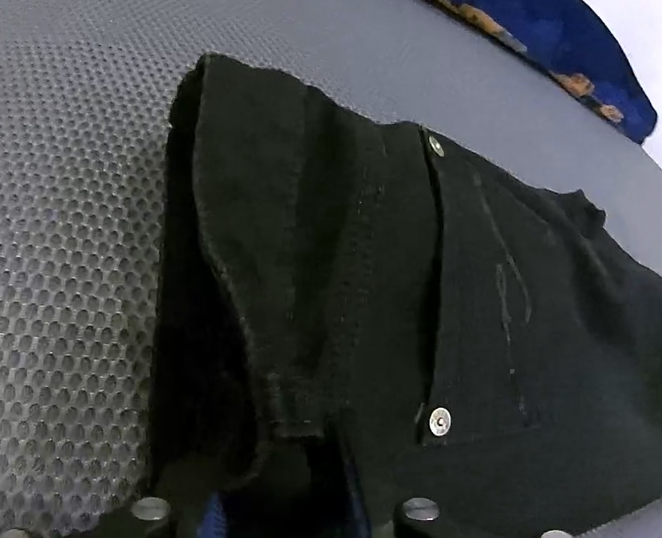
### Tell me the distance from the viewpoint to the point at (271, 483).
It's roughly 10.0 centimeters from the lens.

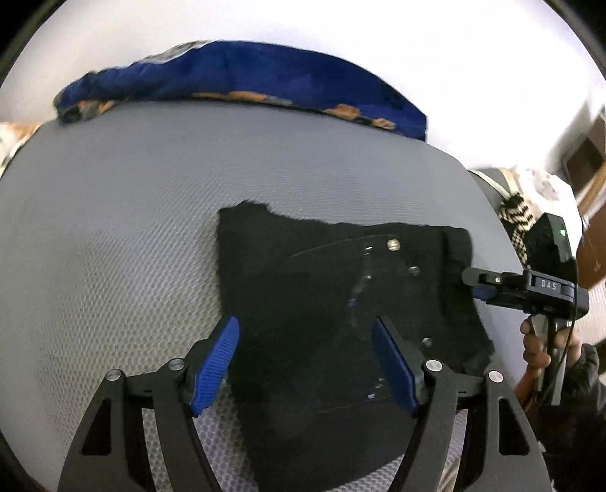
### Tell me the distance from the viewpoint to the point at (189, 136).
It's roughly 25.7 centimeters from the lens.

